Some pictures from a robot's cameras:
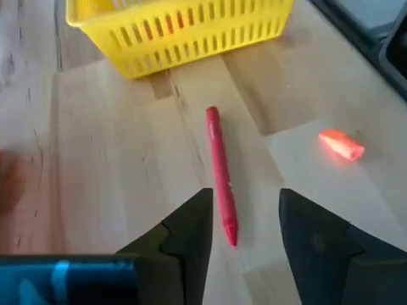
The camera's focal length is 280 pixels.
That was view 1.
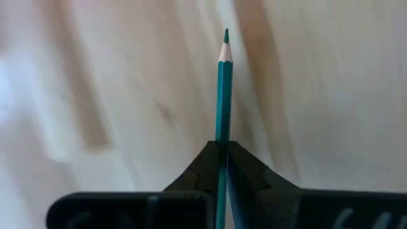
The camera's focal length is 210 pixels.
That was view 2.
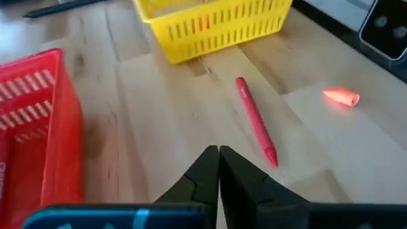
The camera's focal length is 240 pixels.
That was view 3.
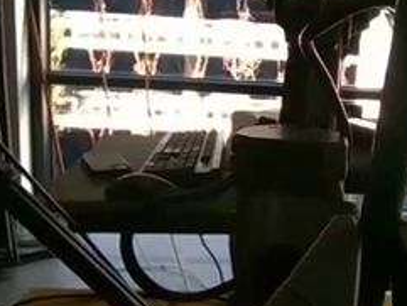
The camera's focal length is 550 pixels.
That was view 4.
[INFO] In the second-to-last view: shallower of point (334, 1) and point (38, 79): Point (38, 79).
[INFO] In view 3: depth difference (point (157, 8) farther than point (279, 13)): 5.6 centimetres.
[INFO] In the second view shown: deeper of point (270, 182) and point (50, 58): Point (50, 58).
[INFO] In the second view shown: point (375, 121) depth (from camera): 10.3 centimetres.
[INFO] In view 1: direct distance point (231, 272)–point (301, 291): 5.2 centimetres.
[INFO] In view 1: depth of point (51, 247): 14.8 centimetres.
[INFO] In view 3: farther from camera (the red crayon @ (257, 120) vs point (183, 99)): Point (183, 99).
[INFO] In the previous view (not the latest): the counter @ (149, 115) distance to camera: 20.0 centimetres.
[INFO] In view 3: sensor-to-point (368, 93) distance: 18.7 centimetres.
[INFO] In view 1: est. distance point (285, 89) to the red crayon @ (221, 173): 7.8 centimetres.
